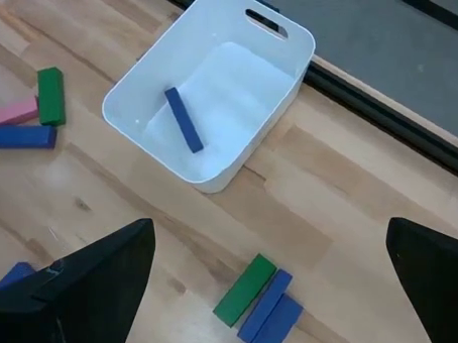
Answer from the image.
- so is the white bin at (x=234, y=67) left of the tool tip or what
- yes
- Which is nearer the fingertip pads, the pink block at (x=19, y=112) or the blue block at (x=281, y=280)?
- the blue block
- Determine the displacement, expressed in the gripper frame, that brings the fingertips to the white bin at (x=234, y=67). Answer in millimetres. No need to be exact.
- left 27 mm, up 43 mm, forward 336 mm
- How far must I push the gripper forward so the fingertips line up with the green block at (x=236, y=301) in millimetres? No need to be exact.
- around 166 mm
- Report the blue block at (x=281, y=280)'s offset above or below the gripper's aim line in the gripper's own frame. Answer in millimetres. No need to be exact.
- down 149 mm
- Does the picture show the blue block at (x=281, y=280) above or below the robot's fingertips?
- below
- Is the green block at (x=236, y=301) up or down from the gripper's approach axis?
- down
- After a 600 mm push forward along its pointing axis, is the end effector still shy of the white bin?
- no
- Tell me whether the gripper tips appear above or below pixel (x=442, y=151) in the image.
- below
